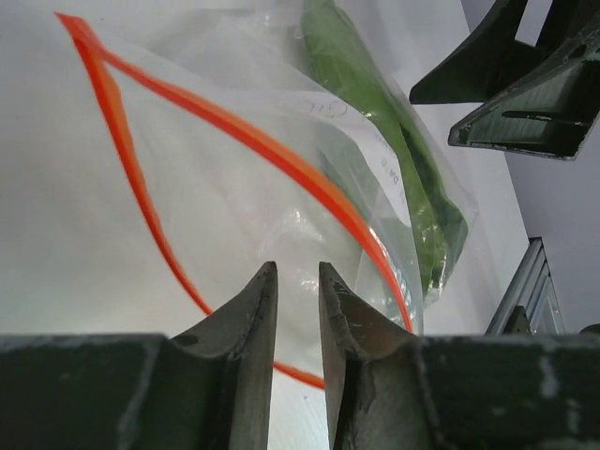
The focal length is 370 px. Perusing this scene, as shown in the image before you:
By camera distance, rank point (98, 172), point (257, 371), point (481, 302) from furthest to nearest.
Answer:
point (481, 302) > point (98, 172) > point (257, 371)

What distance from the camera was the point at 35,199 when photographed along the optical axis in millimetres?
155

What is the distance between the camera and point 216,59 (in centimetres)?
23.1

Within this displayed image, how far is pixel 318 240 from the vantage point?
10.72 inches

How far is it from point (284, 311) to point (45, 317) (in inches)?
5.22

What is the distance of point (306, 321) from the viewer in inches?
9.96

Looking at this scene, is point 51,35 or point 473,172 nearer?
point 51,35

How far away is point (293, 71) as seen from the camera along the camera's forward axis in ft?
0.912

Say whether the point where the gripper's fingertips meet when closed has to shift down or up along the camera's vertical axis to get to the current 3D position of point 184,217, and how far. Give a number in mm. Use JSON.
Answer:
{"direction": "up", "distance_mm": 23}

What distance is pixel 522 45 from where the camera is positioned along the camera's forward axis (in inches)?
11.08

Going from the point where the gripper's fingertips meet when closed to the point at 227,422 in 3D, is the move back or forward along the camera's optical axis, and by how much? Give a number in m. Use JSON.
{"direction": "back", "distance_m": 0.090}

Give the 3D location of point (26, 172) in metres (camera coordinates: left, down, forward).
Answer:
(0.118, -0.023, 0.154)

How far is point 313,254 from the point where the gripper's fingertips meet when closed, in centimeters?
11.8

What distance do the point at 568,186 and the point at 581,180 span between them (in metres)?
0.020

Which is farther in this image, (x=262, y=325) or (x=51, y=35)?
(x=51, y=35)

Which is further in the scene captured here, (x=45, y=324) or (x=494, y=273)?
(x=494, y=273)

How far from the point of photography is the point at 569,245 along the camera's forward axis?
26.31 inches

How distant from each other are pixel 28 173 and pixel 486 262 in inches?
19.97

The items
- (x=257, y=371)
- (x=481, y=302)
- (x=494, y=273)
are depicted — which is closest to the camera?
(x=257, y=371)

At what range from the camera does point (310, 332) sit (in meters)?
0.254

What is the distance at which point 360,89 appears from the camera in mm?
265

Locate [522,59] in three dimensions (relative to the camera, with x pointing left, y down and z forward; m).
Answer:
(-0.172, -0.130, 0.282)

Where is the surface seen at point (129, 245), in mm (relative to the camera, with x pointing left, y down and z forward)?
(85, 10, 179)

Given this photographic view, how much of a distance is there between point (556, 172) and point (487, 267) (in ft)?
0.913

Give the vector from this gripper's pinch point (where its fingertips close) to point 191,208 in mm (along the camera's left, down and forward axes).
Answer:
(60, -28, 56)

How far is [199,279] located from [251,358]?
5.41 inches
